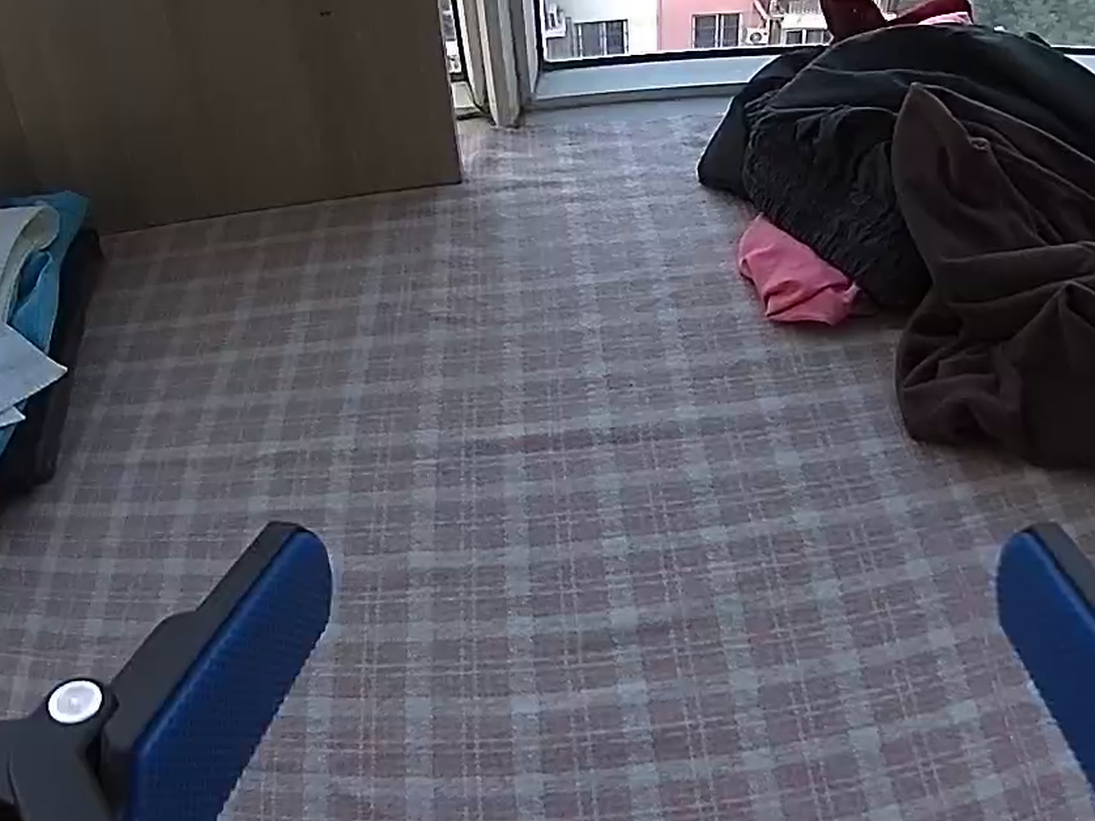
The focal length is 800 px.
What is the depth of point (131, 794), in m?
0.056
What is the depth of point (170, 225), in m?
0.572
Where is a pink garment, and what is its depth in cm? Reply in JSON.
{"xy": [799, 288], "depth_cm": 48.8}
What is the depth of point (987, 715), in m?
0.305
